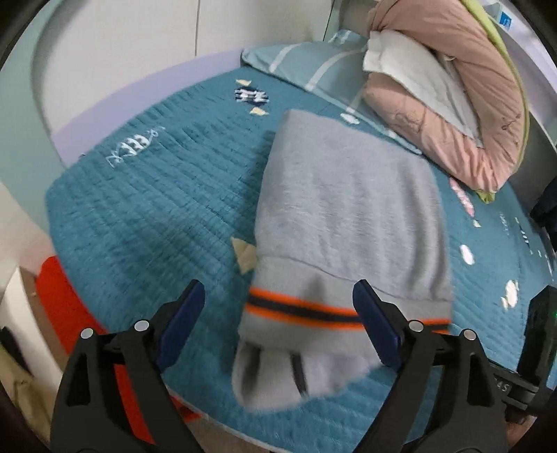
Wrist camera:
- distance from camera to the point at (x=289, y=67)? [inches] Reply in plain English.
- Maybe 17.1 in.
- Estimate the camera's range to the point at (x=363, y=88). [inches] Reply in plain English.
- Depth: 15.8 in.
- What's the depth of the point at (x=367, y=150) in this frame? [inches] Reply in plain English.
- 9.0 in or so.
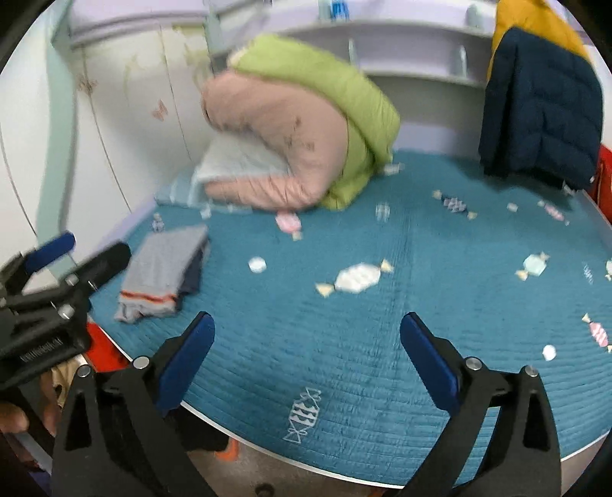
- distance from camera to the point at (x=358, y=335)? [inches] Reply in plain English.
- Maybe 16.3 in.
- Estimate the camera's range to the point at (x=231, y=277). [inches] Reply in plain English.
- Depth: 22.6 in.
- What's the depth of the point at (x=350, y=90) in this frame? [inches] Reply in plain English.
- 23.8 in or so.
